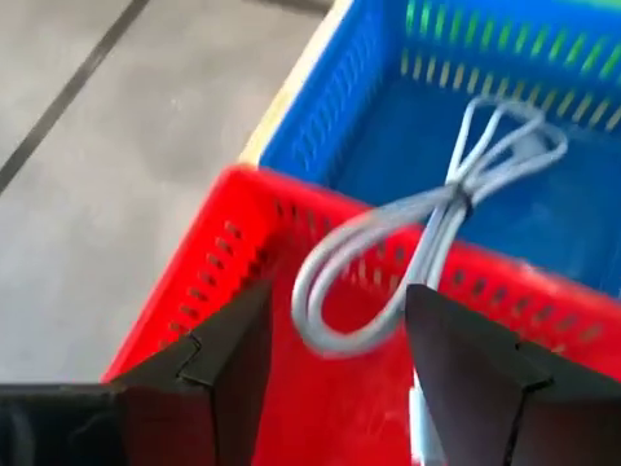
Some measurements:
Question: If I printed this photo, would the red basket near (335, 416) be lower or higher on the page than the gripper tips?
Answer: Lower.

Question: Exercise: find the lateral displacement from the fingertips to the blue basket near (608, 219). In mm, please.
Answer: 116 mm right.

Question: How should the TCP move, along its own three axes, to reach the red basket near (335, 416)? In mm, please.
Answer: 2 mm right / 67 mm down / 34 mm forward.

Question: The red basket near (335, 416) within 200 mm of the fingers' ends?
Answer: Yep.

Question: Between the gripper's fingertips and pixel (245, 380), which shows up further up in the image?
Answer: The gripper's fingertips.

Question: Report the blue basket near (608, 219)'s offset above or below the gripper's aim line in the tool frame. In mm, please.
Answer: 3 mm up.

